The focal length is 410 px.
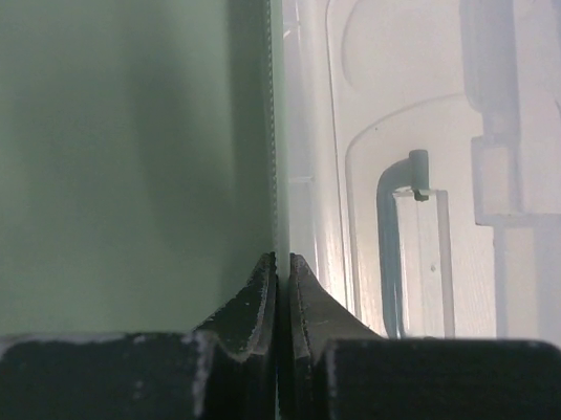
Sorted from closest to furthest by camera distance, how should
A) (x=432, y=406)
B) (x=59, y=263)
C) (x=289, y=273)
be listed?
(x=432, y=406), (x=289, y=273), (x=59, y=263)

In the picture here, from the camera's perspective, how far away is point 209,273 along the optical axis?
0.18 metres

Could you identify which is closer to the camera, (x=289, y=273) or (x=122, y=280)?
(x=289, y=273)

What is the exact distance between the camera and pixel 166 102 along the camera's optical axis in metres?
0.18

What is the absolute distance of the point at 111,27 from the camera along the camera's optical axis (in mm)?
178

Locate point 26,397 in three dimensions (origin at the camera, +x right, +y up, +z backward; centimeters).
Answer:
(-1.9, -1.4, -2.9)

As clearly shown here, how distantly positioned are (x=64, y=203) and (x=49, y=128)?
3.4 cm

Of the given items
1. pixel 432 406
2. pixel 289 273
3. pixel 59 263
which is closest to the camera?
pixel 432 406

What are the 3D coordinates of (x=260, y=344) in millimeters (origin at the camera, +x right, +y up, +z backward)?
(-4, -24, -71)

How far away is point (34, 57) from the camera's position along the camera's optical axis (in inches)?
6.92

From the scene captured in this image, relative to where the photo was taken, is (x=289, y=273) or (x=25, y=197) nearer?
(x=289, y=273)

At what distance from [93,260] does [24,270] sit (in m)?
0.03

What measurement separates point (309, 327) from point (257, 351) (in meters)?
0.02

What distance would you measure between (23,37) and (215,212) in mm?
115

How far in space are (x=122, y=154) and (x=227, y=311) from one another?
0.12 m

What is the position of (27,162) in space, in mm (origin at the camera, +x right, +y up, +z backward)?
(-111, 21, -174)

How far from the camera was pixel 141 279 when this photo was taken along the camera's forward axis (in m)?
0.18

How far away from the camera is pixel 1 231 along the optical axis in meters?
0.17

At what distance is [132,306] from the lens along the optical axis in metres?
0.18

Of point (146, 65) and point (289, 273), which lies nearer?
point (289, 273)

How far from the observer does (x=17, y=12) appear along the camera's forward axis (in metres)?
0.18

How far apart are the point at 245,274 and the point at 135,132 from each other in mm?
79

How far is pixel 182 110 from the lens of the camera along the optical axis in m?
0.18
